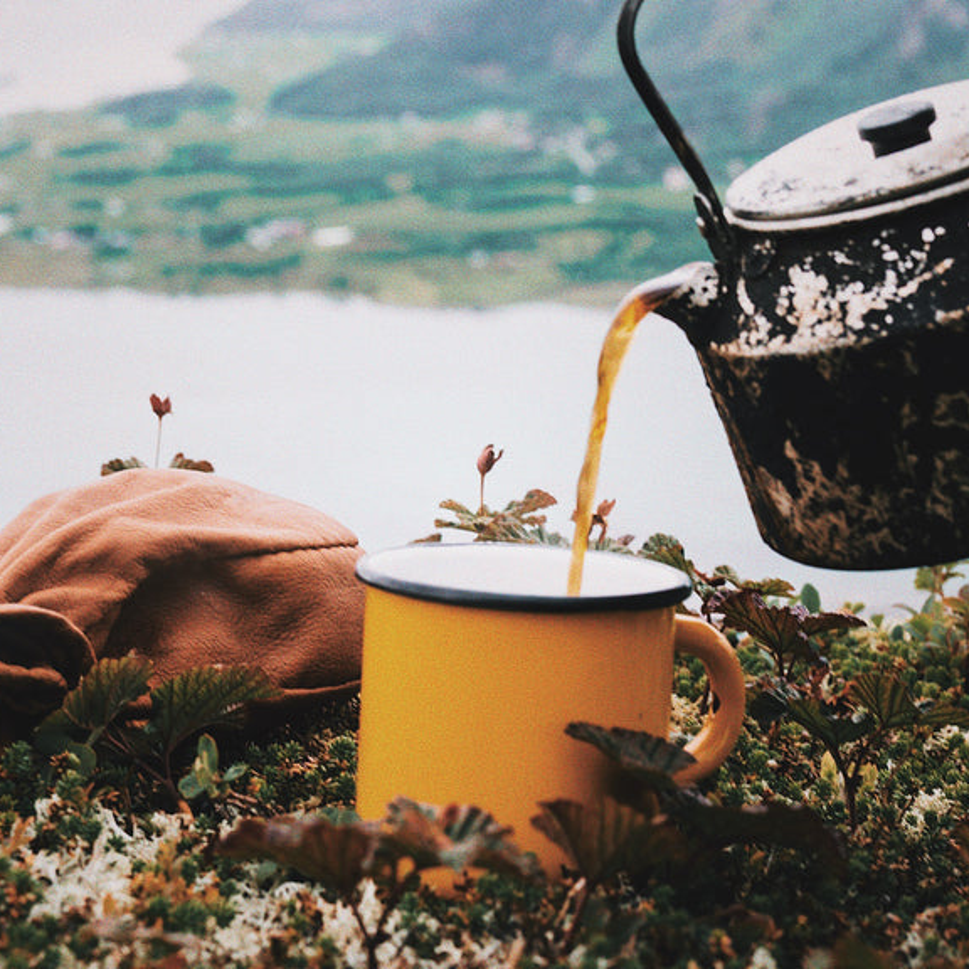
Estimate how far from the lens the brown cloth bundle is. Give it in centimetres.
About 58.8 centimeters.
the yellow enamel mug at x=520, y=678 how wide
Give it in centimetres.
About 8.4 centimeters.
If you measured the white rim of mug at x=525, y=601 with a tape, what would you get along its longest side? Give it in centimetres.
About 8.6 centimeters.
